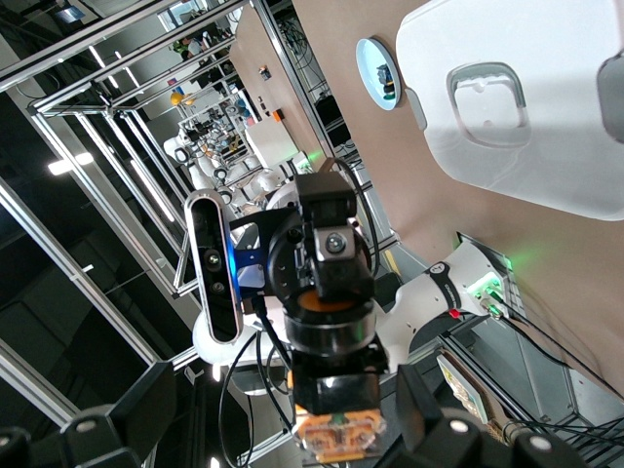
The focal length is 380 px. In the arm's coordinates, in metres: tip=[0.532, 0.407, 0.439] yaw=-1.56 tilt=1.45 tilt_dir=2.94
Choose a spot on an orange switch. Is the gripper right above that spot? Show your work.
Orange switch: at (340, 433)
Going straight down, the gripper lands: right of the image
Error right in the image ~ 0.046 m (as if seen from straight overhead; perspective puts the point's pixel left of the landing spot)
Error up in the image ~ -0.037 m
Image right, in the arm's axes = (cos(yaw), sin(yaw)) = (cos(-1.56), sin(-1.56)) = (0.011, -1.000)
Image up, in the arm's axes = (-sin(yaw), cos(yaw)) = (1.000, 0.011)
Move = error right * image right + error up * image up = 0.046 * (0.011, -1.000) + (-0.037) * (1.000, 0.011) = (-0.036, -0.046) m
New position = tip + move = (0.532, 0.407) + (-0.036, -0.046) = (0.496, 0.361) m
Length of the move = sqrt((-0.036)**2 + (-0.046)**2) = 0.058 m
Lined up (within 0.02 m)? 0.058 >= 0.02, so no
